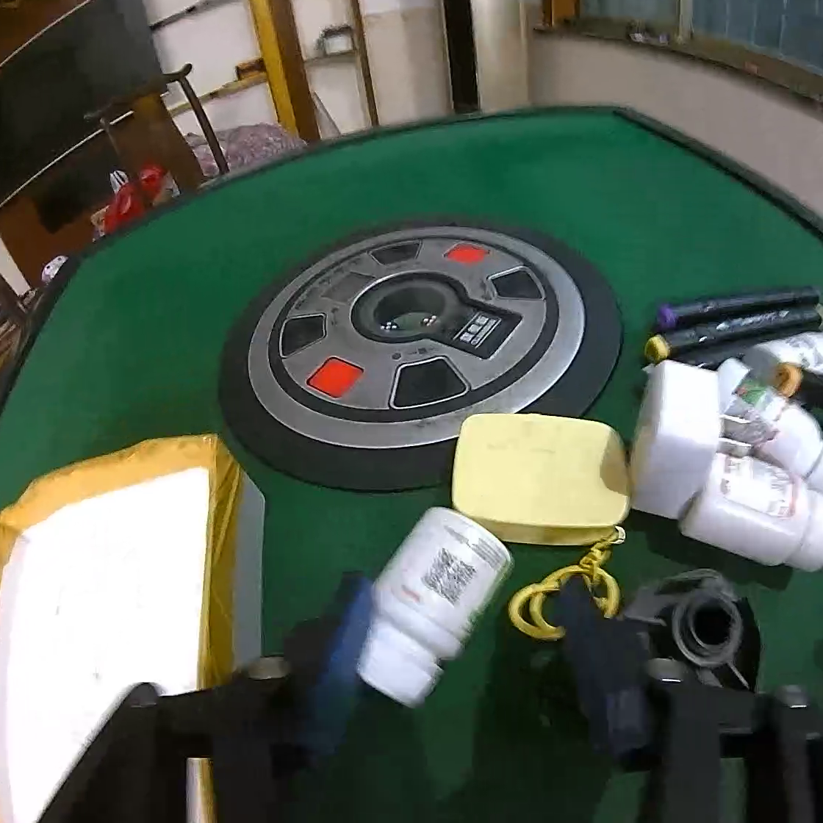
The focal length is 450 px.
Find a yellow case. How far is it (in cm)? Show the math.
Position in the image: (538, 478)
Edges: (537, 544), (545, 416)
Apparent span = √((545 − 537)² + (544 − 416)²) = 128 px
Real span ≈ 4.9 cm
Depth = focal length × real span ÷ apparent span = 450 × 4.9 ÷ 128 = 17.2 cm
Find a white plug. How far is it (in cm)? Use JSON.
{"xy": [674, 441], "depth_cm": 13.1}
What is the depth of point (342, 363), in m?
0.23
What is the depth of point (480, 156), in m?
0.39
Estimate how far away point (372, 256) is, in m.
0.28
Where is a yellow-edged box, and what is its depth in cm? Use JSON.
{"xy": [98, 603], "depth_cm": 12.6}
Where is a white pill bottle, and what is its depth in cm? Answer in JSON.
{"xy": [436, 603], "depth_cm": 12.4}
